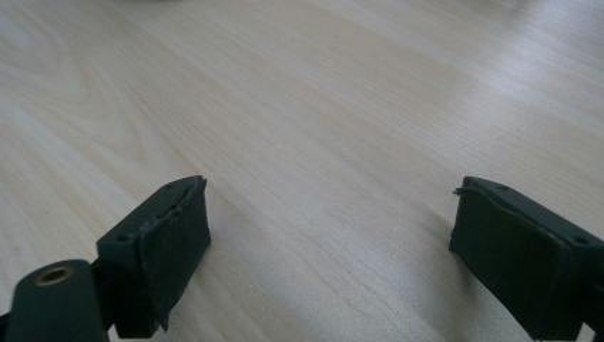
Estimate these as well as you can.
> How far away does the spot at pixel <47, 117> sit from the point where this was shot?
13.2 cm
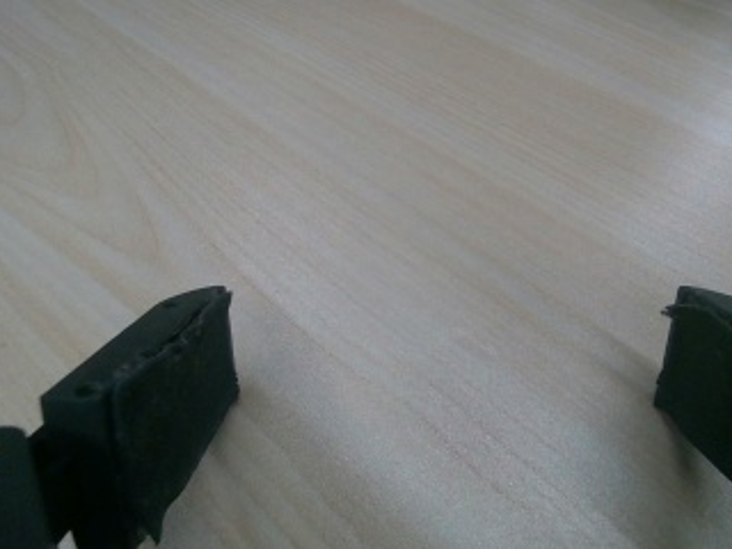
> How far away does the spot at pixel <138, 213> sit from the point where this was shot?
13.2 cm
